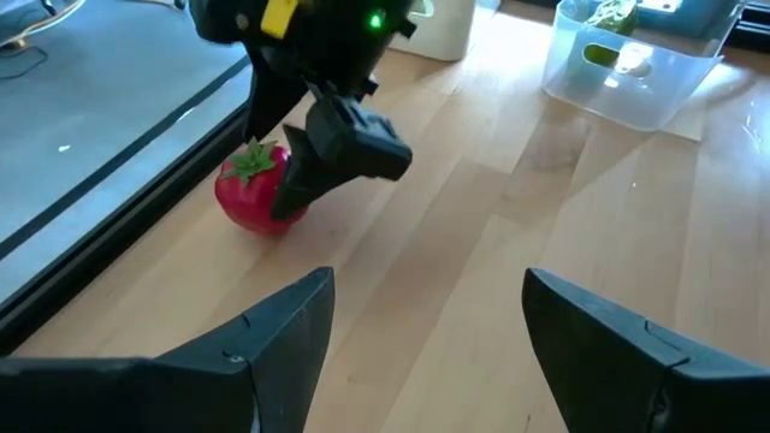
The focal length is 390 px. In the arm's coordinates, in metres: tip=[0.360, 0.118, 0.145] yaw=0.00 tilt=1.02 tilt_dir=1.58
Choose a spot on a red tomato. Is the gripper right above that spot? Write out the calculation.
Red tomato: at (247, 182)
Spot straight below the gripper: (412, 415)
Gap right in the picture: about -0.108 m
Gap up in the picture: about 0.133 m
Picture right, in the arm's axes = (cos(yaw), sin(yaw)) = (cos(0.00), sin(0.00)) = (1.000, 0.000)
Picture up, in the arm's axes = (-sin(yaw), cos(yaw)) = (0.000, 1.000)
Move = gap right * picture right + gap up * picture up = -0.108 * (1.000, 0.000) + 0.133 * (0.000, 1.000) = (-0.108, 0.133) m
New position = tip + move = (0.360, 0.118) + (-0.108, 0.133) = (0.252, 0.251) m
Length of the move = sqrt((-0.108)^2 + 0.133^2) = 0.171 m
Lined up (within 0.02 m)? 0.171 >= 0.02, so no
